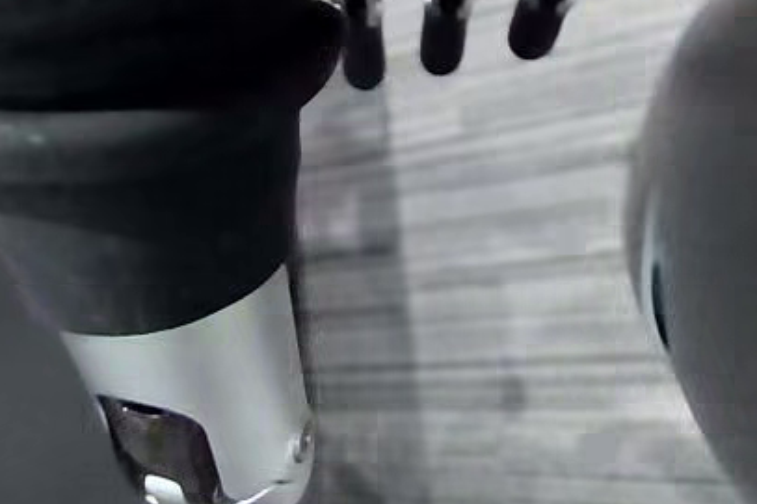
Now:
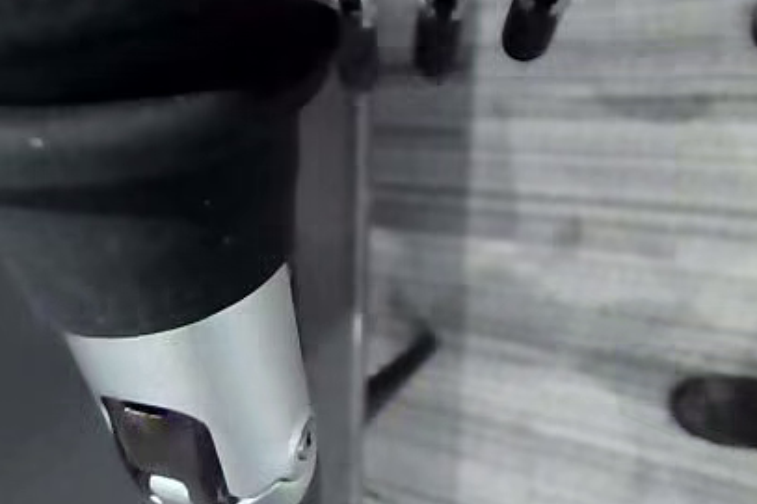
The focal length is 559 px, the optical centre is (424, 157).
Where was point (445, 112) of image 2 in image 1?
[382, 287]
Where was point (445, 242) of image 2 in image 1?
[397, 418]
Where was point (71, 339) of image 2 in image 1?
on the gripper
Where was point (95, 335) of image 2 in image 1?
on the gripper
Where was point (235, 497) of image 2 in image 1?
on the gripper
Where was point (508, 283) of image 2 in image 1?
[463, 454]
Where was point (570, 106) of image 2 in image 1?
[490, 269]
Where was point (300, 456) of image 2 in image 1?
on the gripper
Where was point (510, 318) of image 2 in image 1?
[471, 493]
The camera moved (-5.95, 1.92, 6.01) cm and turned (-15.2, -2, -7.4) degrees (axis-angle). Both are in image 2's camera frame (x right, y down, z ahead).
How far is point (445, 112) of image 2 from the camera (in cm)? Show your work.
In image 1: (382, 287)
Lens distortion: small
Corrected for the turn = (382, 287) rotated by (15.2, 2, 7.4) degrees = (396, 132)
Shift in x = 396 − 445 = -49 px
Pixels from centre = 396 − 424 = -28 px
Depth = (focal length × move right − pixels from centre × move ahead) / shift = (559 × (-5.95) − (-28) × 6.01) / (-49) = (-3326.05 − (-168.28)) / (-49) = -3157.77 / (-49) = 64.4 cm
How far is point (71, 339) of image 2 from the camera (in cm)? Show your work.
In image 1: it moves with the camera, so can't triangulate
Estimated depth ≈ 7.3 cm
